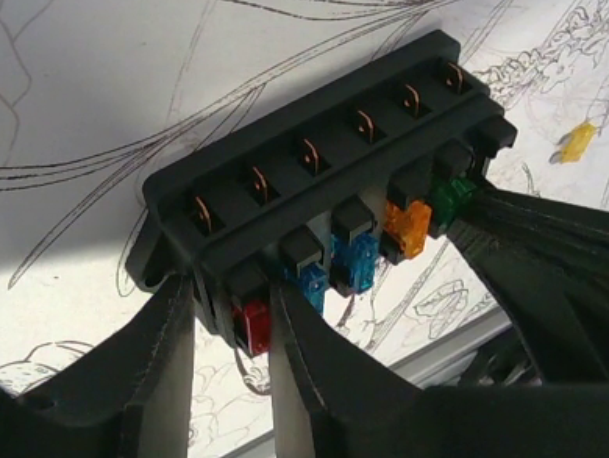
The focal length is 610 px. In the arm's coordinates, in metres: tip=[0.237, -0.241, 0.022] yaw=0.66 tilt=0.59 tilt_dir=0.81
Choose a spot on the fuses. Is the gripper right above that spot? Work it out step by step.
Fuses: pixel (408, 229)
Where the gripper would land: (212, 288)
Gap right in the picture ≈ 0.048 m
Gap up in the picture ≈ 0.007 m
Picture right, in the arm's axes = (cos(yaw), sin(yaw)) = (cos(0.66), sin(0.66)) = (0.790, 0.613)
Picture up, in the arm's axes = (-sin(yaw), cos(yaw)) = (-0.613, 0.790)
Move = gap right · picture right + gap up · picture up = 0.048 · (0.790, 0.613) + 0.007 · (-0.613, 0.790) = (0.034, 0.035) m
Target = tip + move = (0.237, -0.241) + (0.034, 0.035) = (0.271, -0.206) m
Distance to move = √(0.034² + 0.035²) = 0.049 m
Lined up (within 0.02 m)? 0.049 ≥ 0.02, so no
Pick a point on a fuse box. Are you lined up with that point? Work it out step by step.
Fuse box: pixel (324, 189)
Where the gripper would land: (212, 288)
Gap right in the picture ≈ 0.029 m
Gap up in the picture ≈ 0.021 m
Picture right, in the arm's axes = (cos(yaw), sin(yaw)) = (cos(0.66), sin(0.66)) = (0.790, 0.613)
Picture up, in the arm's axes = (-sin(yaw), cos(yaw)) = (-0.613, 0.790)
Move = gap right · picture right + gap up · picture up = 0.029 · (0.790, 0.613) + 0.021 · (-0.613, 0.790) = (0.010, 0.034) m
Target = tip + move = (0.237, -0.241) + (0.010, 0.034) = (0.247, -0.207) m
Distance to move = √(0.010² + 0.034²) = 0.035 m
Lined up (within 0.02 m)? 0.035 ≥ 0.02, so no
